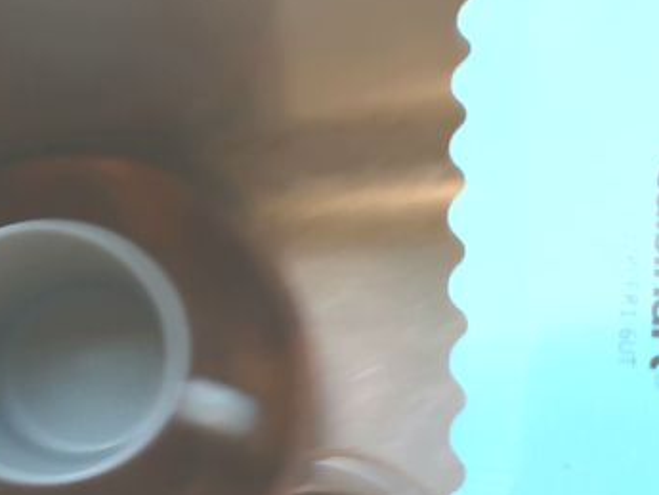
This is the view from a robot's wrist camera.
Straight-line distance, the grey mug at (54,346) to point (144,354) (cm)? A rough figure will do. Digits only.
3
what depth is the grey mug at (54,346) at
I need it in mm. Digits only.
459
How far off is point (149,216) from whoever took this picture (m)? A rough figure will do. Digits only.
0.45
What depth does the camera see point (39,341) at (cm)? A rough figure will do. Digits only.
46
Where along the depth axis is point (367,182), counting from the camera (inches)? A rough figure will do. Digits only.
19
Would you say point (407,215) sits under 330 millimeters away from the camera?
no
